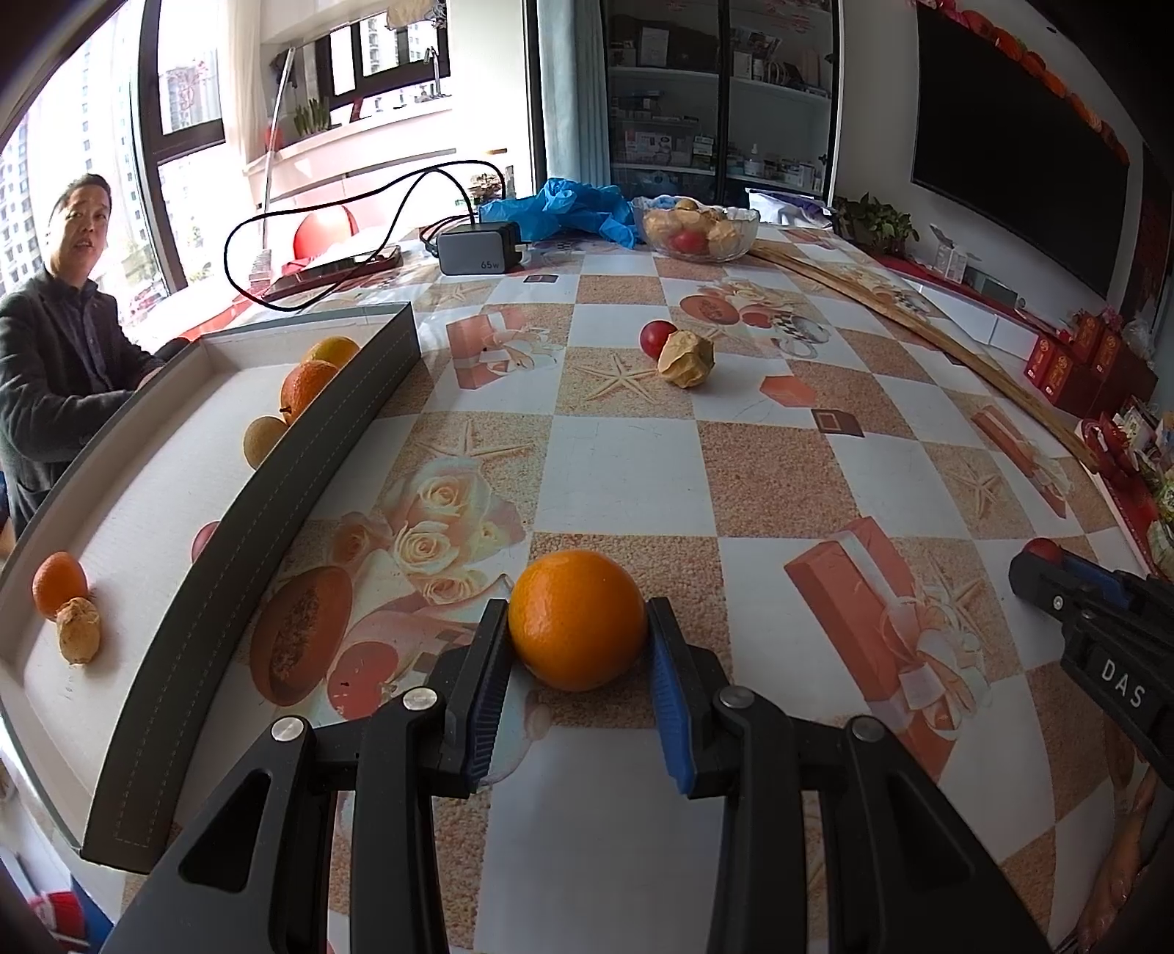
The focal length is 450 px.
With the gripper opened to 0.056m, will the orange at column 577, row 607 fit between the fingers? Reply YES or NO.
YES
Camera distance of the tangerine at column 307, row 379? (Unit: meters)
0.163m
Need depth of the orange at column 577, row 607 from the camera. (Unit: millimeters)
98mm
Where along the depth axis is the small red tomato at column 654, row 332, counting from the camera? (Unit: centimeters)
21.5cm
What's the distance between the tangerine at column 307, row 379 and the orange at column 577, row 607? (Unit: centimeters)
15.2cm
